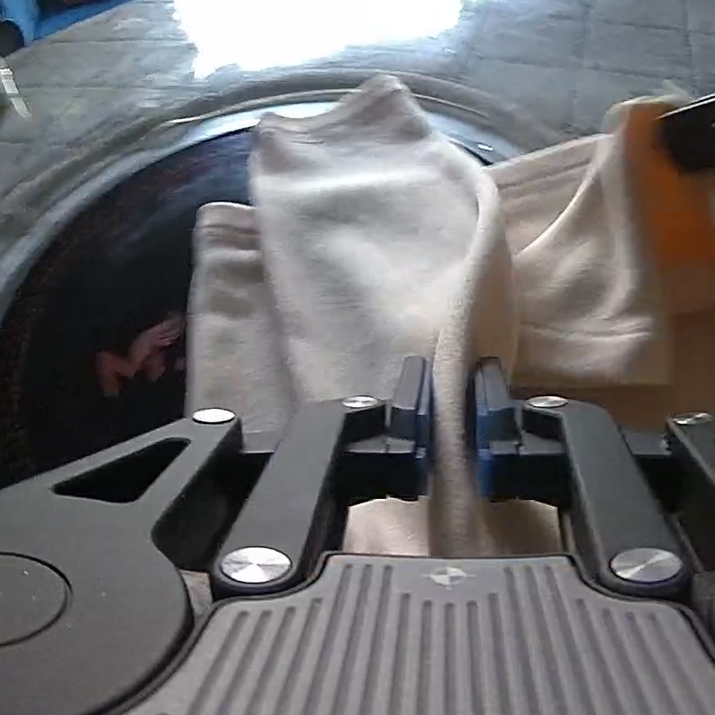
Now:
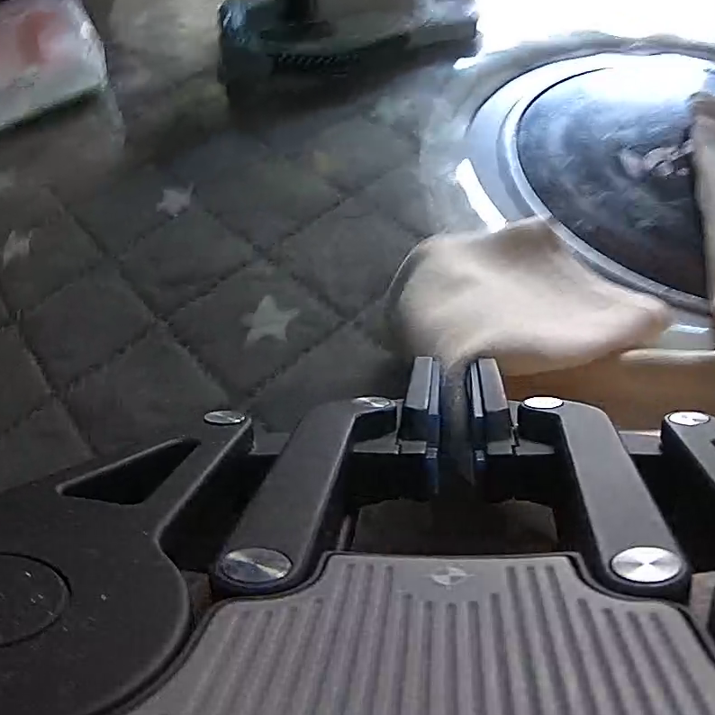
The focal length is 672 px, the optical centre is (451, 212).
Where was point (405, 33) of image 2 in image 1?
out of view
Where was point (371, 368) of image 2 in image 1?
out of view
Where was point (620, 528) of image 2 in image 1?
on the gripper
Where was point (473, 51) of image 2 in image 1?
out of view
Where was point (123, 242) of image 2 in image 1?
out of view
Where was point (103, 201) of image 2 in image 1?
out of view
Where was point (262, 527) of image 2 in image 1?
on the gripper
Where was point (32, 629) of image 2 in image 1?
on the gripper
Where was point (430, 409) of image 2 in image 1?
on the gripper
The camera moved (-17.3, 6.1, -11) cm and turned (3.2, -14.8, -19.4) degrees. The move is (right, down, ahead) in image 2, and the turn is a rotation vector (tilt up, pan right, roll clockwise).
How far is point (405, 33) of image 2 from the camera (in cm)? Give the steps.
Match in image 1: out of view, so can't triangulate
Depth by eye ≈ 42.4 cm
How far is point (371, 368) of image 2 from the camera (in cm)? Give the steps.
Match in image 1: out of view, so can't triangulate
Depth by eye ≈ 23.4 cm
